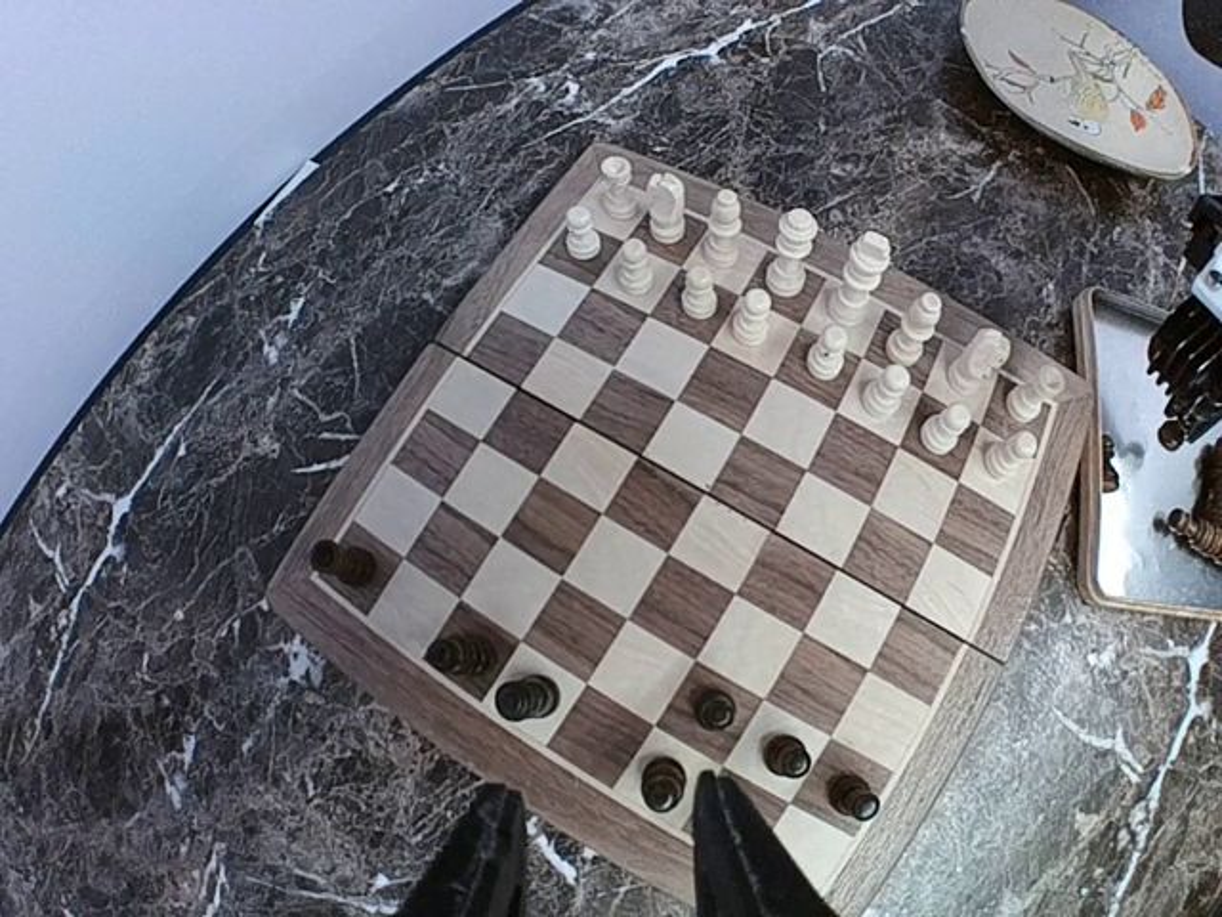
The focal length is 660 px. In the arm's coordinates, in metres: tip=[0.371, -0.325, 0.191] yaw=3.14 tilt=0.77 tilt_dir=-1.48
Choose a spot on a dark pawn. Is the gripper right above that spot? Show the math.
Dark pawn: at (663, 782)
Where the gripper would land: (646, 737)
Offset right in the image: about 0.006 m
Offset up in the image: about -0.017 m
Image right, in the arm's axes = (cos(yaw), sin(yaw)) = (cos(3.14), sin(3.14)) = (-1.000, 0.002)
Image up, in the arm's axes = (-sin(yaw), cos(yaw)) = (-0.002, -1.000)
Move = offset right * image right + offset up * image up = 0.006 * (-1.000, 0.002) + (-0.017) * (-0.002, -1.000) = (-0.006, 0.017) m
New position = tip + move = (0.371, -0.325) + (-0.006, 0.017) = (0.365, -0.308) m
Length of the move = sqrt((-0.006)^2 + 0.017^2) = 0.018 m
Lined up (within 0.02 m)? 0.018 < 0.02, so yes
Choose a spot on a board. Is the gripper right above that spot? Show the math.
Board: at (604, 488)
Where the gripper would land: (646, 737)
Offset right in the image: about -0.014 m
Offset up in the image: about 0.099 m
Image right, in the arm's axes = (cos(yaw), sin(yaw)) = (cos(3.14), sin(3.14)) = (-1.000, 0.002)
Image up, in the arm's axes = (-sin(yaw), cos(yaw)) = (-0.002, -1.000)
Move = offset right * image right + offset up * image up = -0.014 * (-1.000, 0.002) + 0.099 * (-0.002, -1.000) = (0.014, -0.099) m
New position = tip + move = (0.371, -0.325) + (0.014, -0.099) = (0.385, -0.424) m
Length of the move = sqrt(0.014^2 + (-0.099)^2) = 0.100 m
Lined up (within 0.02 m)? 0.100 >= 0.02, so no
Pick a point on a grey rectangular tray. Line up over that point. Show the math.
Grey rectangular tray: at (1135, 568)
Where the gripper would land: (646, 737)
Offset right in the image: about 0.246 m
Offset up in the image: about 0.047 m
Image right, in the arm's axes = (cos(yaw), sin(yaw)) = (cos(3.14), sin(3.14)) = (-1.000, 0.002)
Image up, in the arm's axes = (-sin(yaw), cos(yaw)) = (-0.002, -1.000)
Move = offset right * image right + offset up * image up = 0.246 * (-1.000, 0.002) + 0.047 * (-0.002, -1.000) = (-0.246, -0.047) m
New position = tip + move = (0.371, -0.325) + (-0.246, -0.047) = (0.125, -0.372) m
Length of the move = sqrt((-0.246)^2 + (-0.047)^2) = 0.250 m
Lined up already (within 0.02 m)? 0.250 >= 0.02, so no
